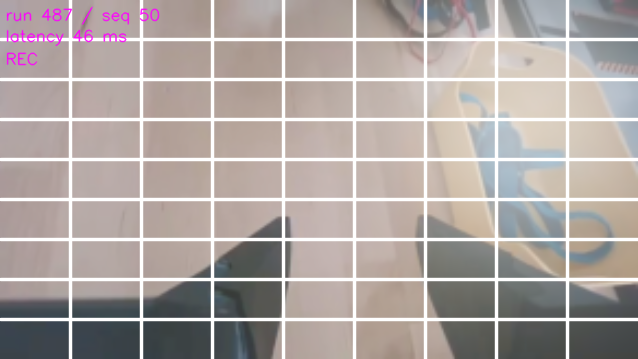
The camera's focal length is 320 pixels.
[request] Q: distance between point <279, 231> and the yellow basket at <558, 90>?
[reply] 35.0 cm
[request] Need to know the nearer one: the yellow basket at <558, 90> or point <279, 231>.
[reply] Point <279, 231>
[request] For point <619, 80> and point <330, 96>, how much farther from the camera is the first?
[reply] 191.3 cm
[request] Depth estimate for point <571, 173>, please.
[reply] 30.8 cm
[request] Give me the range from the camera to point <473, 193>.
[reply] 25.9 cm
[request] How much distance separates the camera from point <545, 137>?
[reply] 33.2 cm
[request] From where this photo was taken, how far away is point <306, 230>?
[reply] 24.7 cm
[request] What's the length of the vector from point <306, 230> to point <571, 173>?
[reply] 26.4 cm
